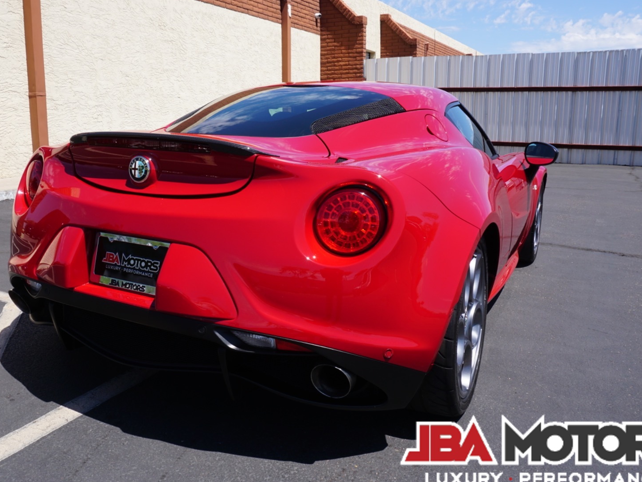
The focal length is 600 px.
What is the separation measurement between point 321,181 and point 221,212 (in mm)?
354

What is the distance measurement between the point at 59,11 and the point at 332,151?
924 cm

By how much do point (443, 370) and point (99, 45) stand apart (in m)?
10.2

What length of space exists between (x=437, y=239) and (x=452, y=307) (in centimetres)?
24

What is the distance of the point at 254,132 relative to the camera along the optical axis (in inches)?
103

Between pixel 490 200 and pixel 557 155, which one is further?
pixel 557 155

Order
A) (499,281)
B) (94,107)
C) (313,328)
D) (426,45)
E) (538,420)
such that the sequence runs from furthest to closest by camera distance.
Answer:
1. (426,45)
2. (94,107)
3. (499,281)
4. (538,420)
5. (313,328)

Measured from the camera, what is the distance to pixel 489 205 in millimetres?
2610

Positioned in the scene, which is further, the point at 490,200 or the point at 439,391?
the point at 490,200

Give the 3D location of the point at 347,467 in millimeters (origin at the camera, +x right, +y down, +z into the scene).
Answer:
(91, 792, 2143)

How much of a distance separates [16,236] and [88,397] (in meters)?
0.75

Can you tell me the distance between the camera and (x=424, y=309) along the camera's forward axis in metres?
1.99

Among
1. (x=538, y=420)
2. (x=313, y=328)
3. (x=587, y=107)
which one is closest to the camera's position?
(x=313, y=328)

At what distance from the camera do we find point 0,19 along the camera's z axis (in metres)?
8.71

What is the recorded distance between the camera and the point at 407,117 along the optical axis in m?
2.88

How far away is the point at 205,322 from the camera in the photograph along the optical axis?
6.48 ft

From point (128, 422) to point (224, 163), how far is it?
109 centimetres

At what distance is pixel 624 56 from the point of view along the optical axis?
14.4m

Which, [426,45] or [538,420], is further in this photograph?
[426,45]

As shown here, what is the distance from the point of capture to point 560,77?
15052 millimetres

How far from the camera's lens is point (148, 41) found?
11466mm

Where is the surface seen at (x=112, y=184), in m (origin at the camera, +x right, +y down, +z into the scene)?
(-0.79, -0.21, 2.25)

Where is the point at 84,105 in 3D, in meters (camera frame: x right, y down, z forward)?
(-4.19, -2.40, 10.39)
